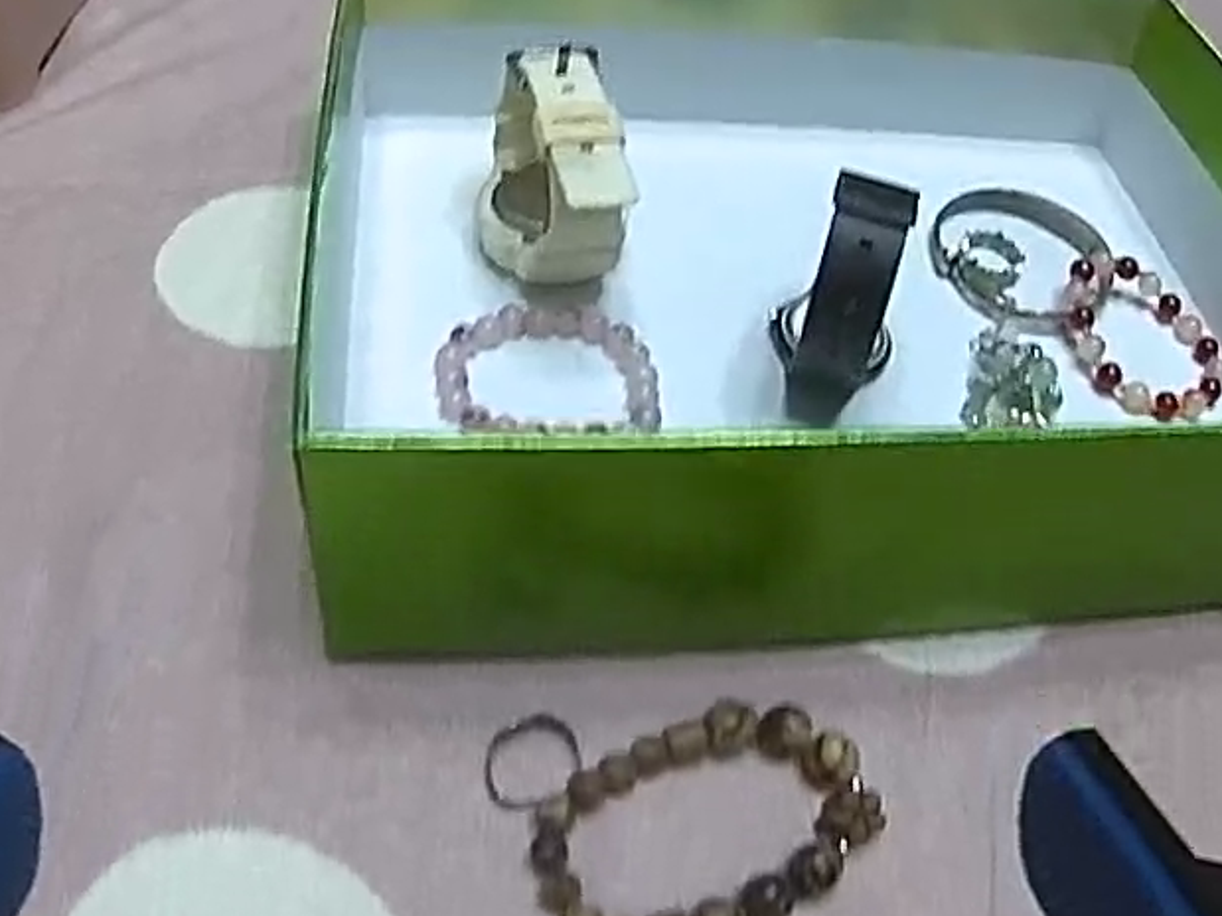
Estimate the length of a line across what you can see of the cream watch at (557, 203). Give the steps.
Real size ~ 6.7 cm
Edges: (541, 291), (586, 46)
Size in the image = sqrt((586 - 541)**2 + (291 - 46)**2) = 249 px
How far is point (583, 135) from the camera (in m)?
0.30
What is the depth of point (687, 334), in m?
0.33
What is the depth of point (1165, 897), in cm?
8.1
